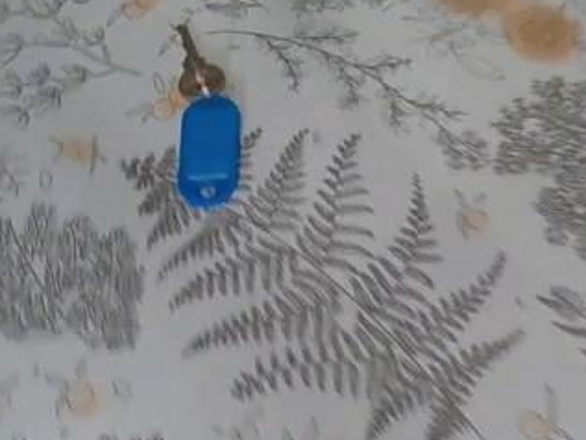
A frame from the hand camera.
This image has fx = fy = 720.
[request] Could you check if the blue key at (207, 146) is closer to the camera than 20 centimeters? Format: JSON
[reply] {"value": false}
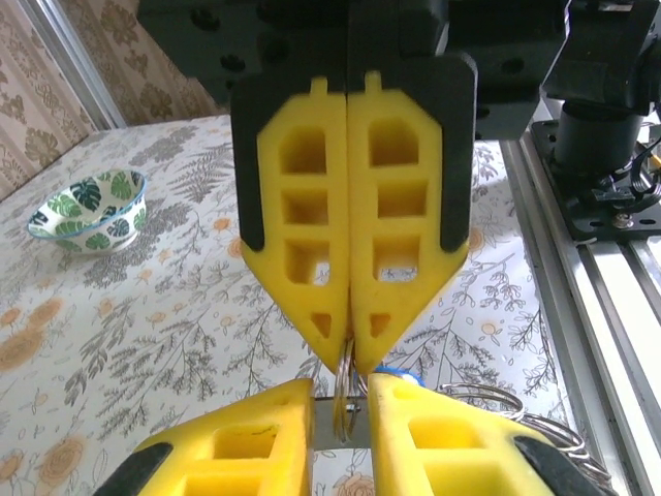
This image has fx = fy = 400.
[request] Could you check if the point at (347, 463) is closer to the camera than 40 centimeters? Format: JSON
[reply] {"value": true}
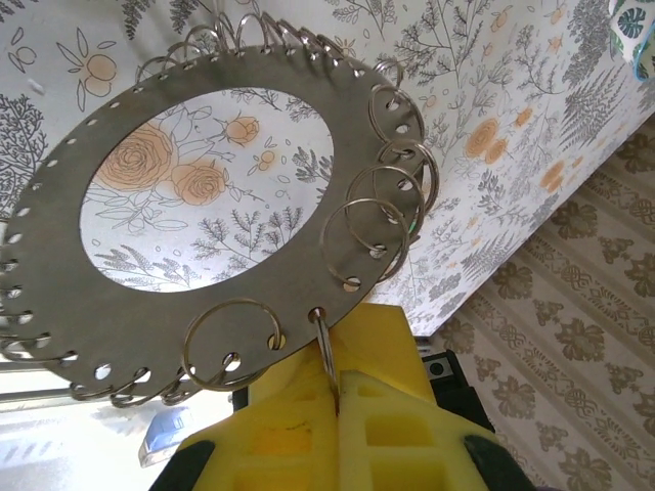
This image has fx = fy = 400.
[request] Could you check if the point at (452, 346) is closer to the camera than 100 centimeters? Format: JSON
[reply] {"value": true}
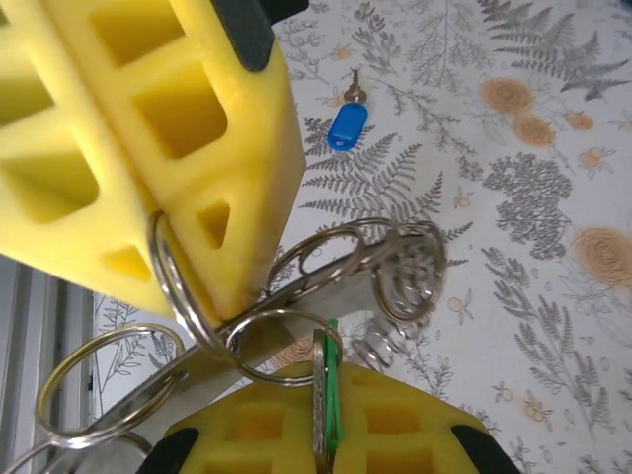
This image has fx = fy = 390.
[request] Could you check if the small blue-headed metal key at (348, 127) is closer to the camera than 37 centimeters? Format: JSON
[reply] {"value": true}
